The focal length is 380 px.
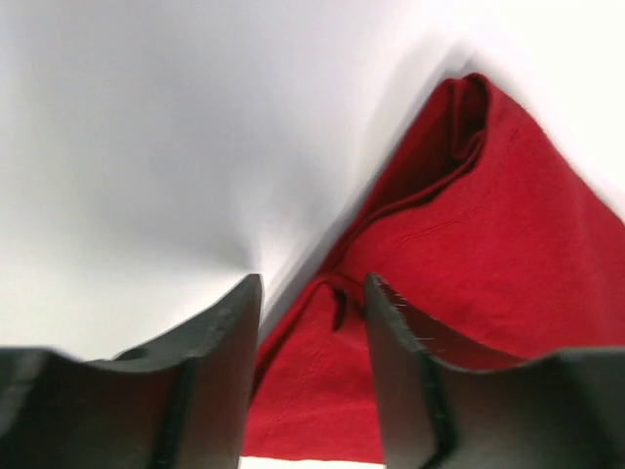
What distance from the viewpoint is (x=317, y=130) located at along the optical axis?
0.448ft

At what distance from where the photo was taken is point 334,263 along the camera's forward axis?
17.0cm

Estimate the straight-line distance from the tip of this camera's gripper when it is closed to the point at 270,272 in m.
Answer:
0.020

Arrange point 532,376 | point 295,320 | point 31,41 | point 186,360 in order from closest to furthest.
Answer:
point 532,376 → point 186,360 → point 31,41 → point 295,320

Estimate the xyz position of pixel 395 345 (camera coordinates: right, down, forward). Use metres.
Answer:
(0.020, 0.026, 0.091)

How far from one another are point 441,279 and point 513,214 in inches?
1.86

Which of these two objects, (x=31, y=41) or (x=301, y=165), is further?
(x=301, y=165)

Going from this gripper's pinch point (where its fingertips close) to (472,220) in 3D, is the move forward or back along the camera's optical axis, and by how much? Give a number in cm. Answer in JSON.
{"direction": "forward", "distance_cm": 2.6}

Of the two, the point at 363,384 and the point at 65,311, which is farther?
the point at 363,384

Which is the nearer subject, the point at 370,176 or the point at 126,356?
the point at 126,356

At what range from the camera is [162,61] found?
0.369 feet

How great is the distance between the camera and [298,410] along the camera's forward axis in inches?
7.55

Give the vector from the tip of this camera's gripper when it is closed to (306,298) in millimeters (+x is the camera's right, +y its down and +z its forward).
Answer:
(-1, 10, 24)

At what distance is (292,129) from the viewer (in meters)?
0.134

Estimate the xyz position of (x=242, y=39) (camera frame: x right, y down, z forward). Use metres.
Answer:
(-0.022, -0.060, 0.116)

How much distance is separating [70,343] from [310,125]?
0.416ft

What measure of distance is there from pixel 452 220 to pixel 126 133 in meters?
0.135

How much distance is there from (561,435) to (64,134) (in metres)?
0.137

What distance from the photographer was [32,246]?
5.07 inches

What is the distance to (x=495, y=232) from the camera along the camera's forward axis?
0.597 feet

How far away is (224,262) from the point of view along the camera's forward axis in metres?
0.153

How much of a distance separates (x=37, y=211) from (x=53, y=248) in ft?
0.047

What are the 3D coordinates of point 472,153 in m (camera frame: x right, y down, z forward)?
(0.068, -0.035, 0.162)

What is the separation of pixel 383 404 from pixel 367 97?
10.2cm

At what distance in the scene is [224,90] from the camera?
122 millimetres

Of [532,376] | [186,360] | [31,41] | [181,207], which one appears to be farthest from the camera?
[181,207]

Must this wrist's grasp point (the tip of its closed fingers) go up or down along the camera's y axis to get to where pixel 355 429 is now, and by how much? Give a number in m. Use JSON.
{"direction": "down", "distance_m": 0.085}
